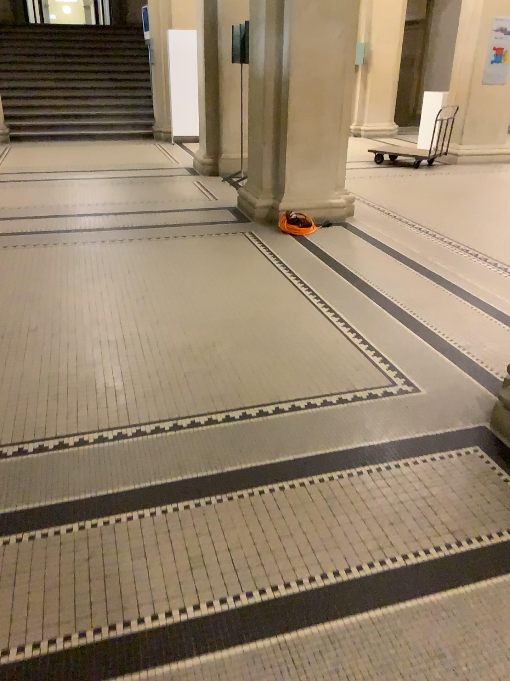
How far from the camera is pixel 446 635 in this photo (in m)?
1.59

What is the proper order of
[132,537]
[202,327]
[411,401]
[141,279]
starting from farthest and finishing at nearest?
1. [141,279]
2. [202,327]
3. [411,401]
4. [132,537]

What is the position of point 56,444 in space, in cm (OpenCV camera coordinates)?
(-83, 46, 237)

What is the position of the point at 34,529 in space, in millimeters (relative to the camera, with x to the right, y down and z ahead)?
(-742, 663, 1912)

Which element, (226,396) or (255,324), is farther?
(255,324)

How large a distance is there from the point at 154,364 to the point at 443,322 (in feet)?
5.96

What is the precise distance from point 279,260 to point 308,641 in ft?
11.1

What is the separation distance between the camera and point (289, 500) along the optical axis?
2.08 m

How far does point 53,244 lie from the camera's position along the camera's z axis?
194 inches

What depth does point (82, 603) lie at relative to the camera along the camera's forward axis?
1.67 metres

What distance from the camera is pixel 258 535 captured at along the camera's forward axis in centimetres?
192

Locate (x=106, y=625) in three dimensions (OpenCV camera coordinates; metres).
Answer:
(-0.42, 0.83, 1.61)

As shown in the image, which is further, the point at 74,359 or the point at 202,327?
the point at 202,327

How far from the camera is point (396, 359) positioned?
3.10 m

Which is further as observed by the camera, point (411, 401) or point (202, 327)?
point (202, 327)

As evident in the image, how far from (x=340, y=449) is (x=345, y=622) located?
0.82 metres

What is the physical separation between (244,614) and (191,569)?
0.76 ft

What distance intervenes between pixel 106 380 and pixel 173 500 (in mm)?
978

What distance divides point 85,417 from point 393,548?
1.44 m

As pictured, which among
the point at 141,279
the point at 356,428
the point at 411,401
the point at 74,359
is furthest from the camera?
the point at 141,279

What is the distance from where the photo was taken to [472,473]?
87.1 inches

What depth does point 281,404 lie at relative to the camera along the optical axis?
8.81 feet

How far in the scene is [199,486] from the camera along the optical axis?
84.1 inches
